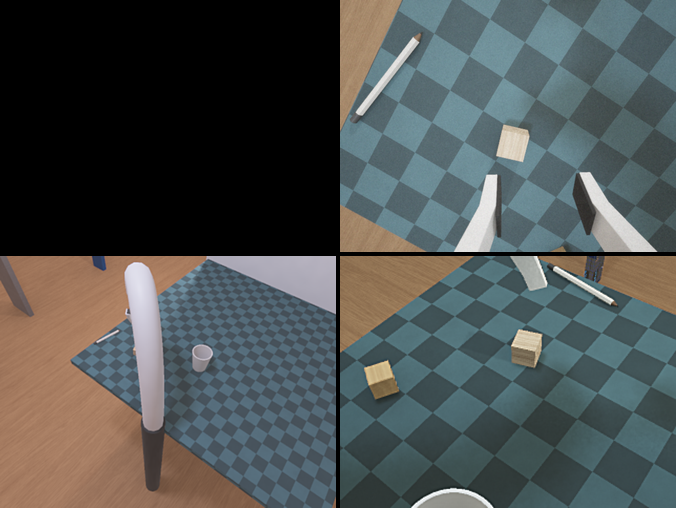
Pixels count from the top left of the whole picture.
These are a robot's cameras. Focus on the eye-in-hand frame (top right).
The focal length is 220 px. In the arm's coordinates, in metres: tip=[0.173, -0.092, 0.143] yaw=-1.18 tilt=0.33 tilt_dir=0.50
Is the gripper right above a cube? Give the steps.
Cube: at (513, 143)
Going straight down, the gripper lands at: (526, 135)
Error right in the picture ≈ -0.016 m
Error up in the picture ≈ -0.009 m
Picture right, in the arm's axes = (cos(yaw), sin(yaw)) = (cos(-1.18), sin(-1.18)) = (0.381, -0.925)
Picture up, in the arm's axes = (-sin(yaw), cos(yaw)) = (0.925, 0.381)
Move = error right · picture right + error up · picture up = -0.016 · (0.381, -0.925) + (-0.009) · (0.925, 0.381) = (-0.014, 0.011) m
Goal = tip + move = (0.173, -0.092) + (-0.014, 0.011) = (0.159, -0.081) m
Distance to move = √((-0.014)² + 0.011²) = 0.018 m
Lined up (within 0.02 m)? 0.018 < 0.02, so yes
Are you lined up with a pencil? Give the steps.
Pencil: at (386, 78)
Going straight down, the gripper lands at: (526, 135)
Error right in the picture ≈ -0.166 m
Error up in the picture ≈ 0.067 m
Picture right, in the arm's axes = (cos(yaw), sin(yaw)) = (cos(-1.18), sin(-1.18)) = (0.381, -0.925)
Picture up, in the arm's axes = (-sin(yaw), cos(yaw)) = (0.925, 0.381)
Move = error right · picture right + error up · picture up = -0.166 · (0.381, -0.925) + 0.067 · (0.925, 0.381) = (-0.001, 0.179) m
Goal = tip + move = (0.173, -0.092) + (-0.001, 0.179) = (0.172, 0.087) m
Distance to move = √((-0.001)² + 0.179²) = 0.179 m
Lined up (within 0.02 m)? 0.179 ≥ 0.02, so no
